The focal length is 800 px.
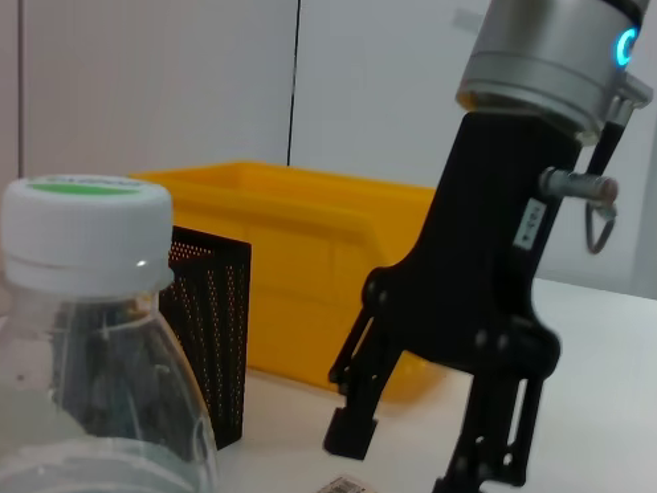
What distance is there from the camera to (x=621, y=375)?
0.591 meters

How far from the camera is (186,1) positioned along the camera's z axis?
2.435 ft

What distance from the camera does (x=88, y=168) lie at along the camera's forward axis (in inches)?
26.34

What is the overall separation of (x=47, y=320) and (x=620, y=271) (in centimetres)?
78.9

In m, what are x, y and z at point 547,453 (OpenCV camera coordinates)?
(0.124, 0.117, 0.460)

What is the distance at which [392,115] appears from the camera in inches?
35.84

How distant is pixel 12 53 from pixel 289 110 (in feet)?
1.323

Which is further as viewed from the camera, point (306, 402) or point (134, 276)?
point (306, 402)

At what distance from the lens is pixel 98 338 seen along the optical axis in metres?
0.155

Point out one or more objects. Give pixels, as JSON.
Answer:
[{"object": "black mesh cup", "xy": [205, 330]}]

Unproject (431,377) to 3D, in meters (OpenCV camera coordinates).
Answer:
(0.071, 0.091, 0.562)

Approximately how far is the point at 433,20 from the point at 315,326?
0.482m

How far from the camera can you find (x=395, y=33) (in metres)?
0.891

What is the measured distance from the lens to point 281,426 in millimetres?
470

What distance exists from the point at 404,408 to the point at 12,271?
381mm

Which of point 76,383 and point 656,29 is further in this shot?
point 656,29

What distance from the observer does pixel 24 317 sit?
15.4 centimetres

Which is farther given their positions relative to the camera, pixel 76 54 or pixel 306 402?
pixel 76 54
